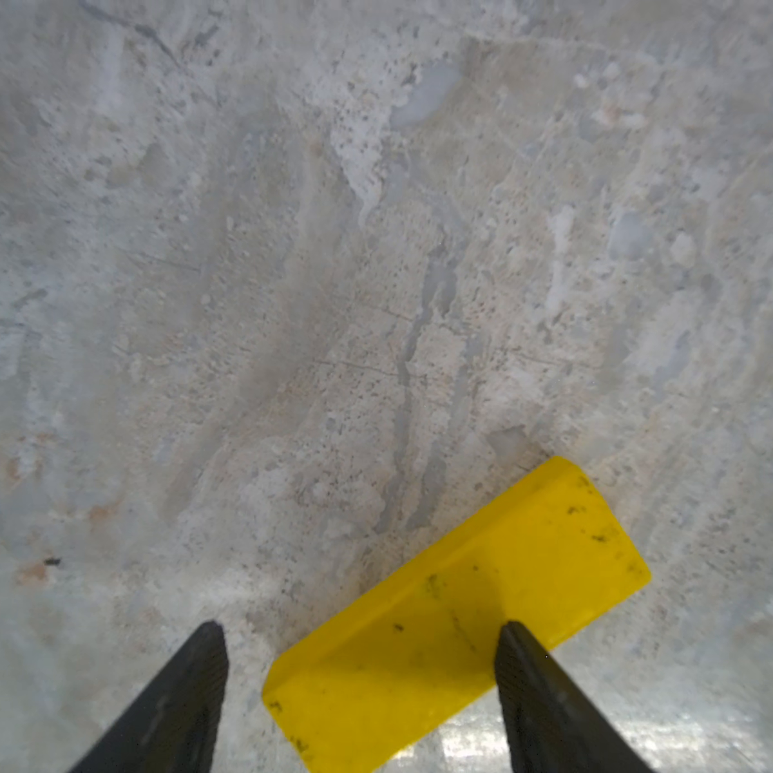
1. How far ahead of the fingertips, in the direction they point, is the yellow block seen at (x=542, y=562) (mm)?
7 mm
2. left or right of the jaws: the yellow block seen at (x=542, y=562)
Right
